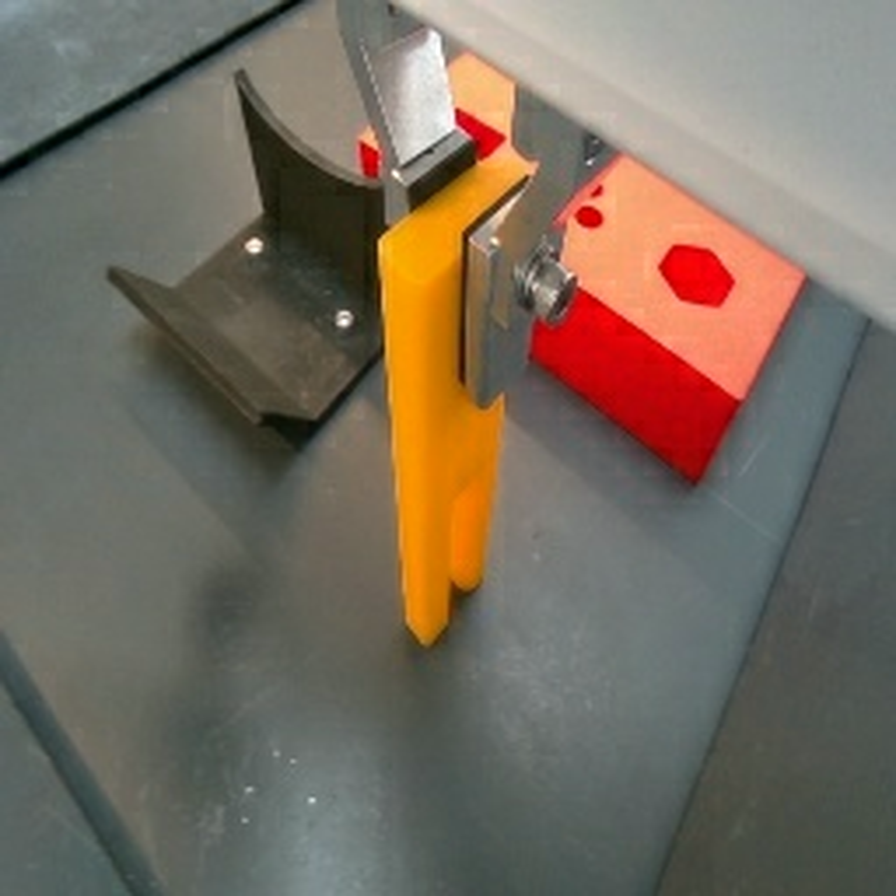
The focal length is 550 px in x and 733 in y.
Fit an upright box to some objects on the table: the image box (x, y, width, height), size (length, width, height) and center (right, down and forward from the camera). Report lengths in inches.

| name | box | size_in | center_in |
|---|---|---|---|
| black curved bracket | [108, 74, 277, 350] | [4.6, 4.1, 2.3] | [-3.9, -2.6, 11.4] |

